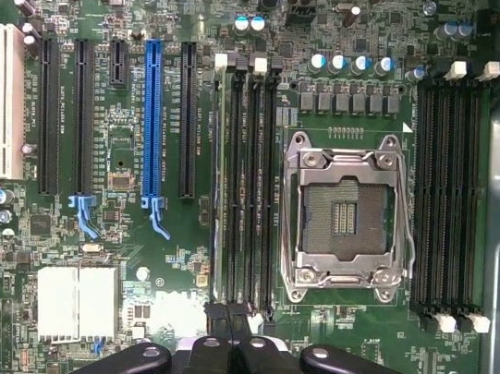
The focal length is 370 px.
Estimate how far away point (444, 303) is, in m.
0.221
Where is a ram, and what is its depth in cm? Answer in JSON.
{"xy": [216, 178], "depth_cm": 21.8}
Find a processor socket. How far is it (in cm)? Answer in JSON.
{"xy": [343, 217], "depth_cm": 22.1}
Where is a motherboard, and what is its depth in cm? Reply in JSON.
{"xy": [120, 263], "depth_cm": 22.0}
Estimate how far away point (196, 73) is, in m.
0.217
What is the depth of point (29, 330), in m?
0.219
